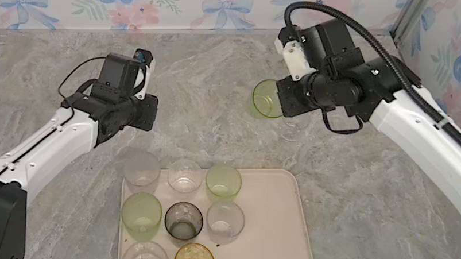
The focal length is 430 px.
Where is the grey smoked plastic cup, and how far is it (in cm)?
(183, 220), 87.8 cm
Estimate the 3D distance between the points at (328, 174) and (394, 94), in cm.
49.1
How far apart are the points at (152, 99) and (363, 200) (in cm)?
52.0
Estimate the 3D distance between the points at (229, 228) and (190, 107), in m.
0.320
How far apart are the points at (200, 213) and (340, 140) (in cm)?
42.2
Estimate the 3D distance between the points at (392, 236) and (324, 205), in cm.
14.2
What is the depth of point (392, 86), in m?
0.542
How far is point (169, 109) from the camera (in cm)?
108.1
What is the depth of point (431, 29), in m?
1.164
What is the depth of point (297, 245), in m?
0.855
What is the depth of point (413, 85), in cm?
53.1
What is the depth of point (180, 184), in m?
0.945
